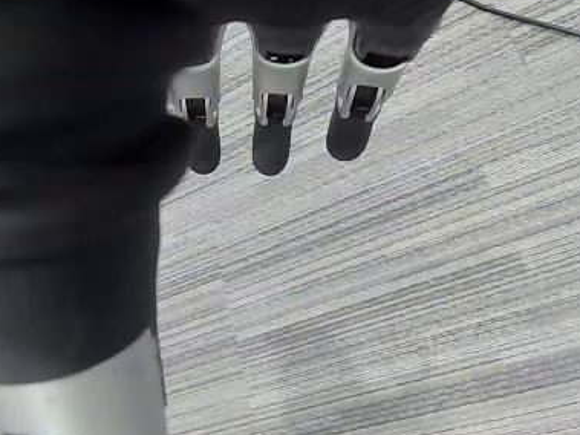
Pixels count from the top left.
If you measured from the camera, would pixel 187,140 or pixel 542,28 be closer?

pixel 187,140

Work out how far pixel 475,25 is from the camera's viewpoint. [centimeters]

67.0

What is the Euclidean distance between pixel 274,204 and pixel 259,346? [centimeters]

20.4

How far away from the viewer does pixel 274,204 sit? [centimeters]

67.6

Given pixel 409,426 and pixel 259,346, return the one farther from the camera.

pixel 259,346

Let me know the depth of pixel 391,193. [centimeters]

62.5

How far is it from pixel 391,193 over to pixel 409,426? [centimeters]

28.3

